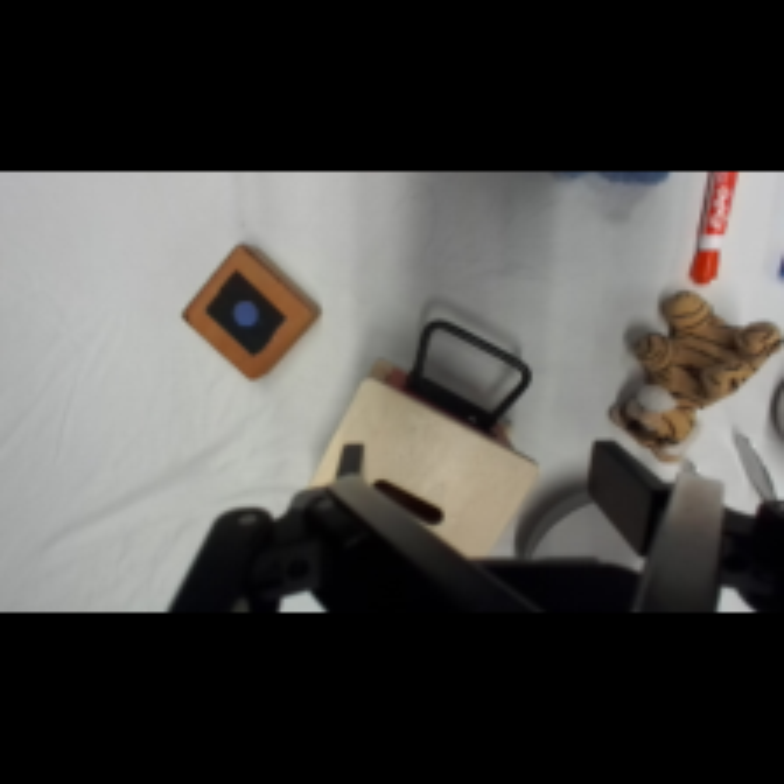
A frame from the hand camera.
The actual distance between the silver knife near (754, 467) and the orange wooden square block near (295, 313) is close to 47.2 cm.
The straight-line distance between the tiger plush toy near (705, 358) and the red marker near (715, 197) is 13.7 cm.
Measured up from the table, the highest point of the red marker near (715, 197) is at 1.7 cm.
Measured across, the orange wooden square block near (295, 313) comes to 9.0 cm.
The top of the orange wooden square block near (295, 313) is 3.8 cm above the table.
